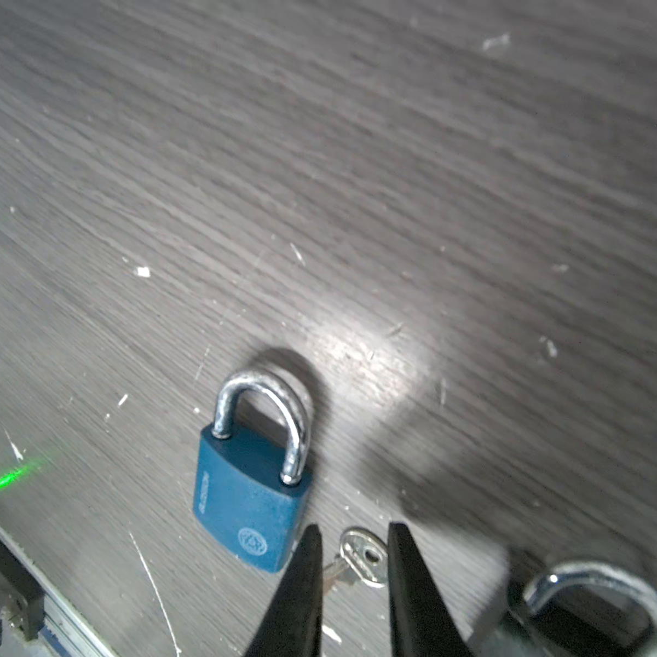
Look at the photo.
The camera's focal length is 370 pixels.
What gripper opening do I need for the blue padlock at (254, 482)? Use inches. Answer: 1.4in
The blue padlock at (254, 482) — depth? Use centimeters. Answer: 10.6cm
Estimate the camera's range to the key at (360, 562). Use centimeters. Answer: 11.8cm
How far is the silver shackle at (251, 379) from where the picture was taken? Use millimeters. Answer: 104mm
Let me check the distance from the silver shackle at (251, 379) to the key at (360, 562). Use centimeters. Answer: 6.6cm
